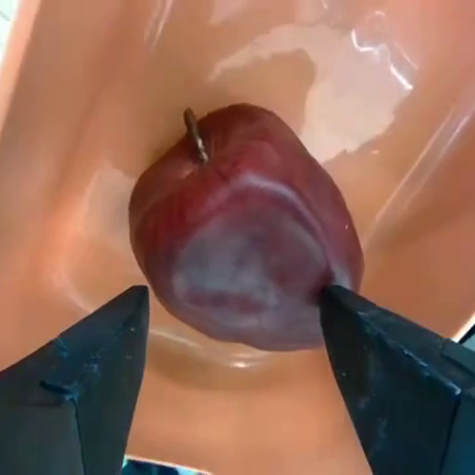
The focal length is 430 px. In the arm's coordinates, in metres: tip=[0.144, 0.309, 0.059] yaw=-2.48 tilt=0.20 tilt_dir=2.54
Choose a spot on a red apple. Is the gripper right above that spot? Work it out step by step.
Red apple: pixel (244, 227)
Going straight down, the gripper lands at: (242, 297)
Offset right in the picture ≈ 0.001 m
Offset up in the picture ≈ 0.019 m
Picture right, in the arm's axes = (cos(yaw), sin(yaw)) = (cos(-2.48), sin(-2.48)) = (-0.789, -0.614)
Picture up, in the arm's axes = (-sin(yaw), cos(yaw)) = (0.614, -0.789)
Move = offset right · picture right + offset up · picture up = 0.001 · (-0.789, -0.614) + 0.019 · (0.614, -0.789) = (0.011, -0.016) m
Goal = tip + move = (0.144, 0.309) + (0.011, -0.016) = (0.155, 0.293) m
Length of the move = √(0.011² + (-0.016)²) = 0.019 m
Lined up (within 0.02 m)? 0.019 < 0.02, so yes
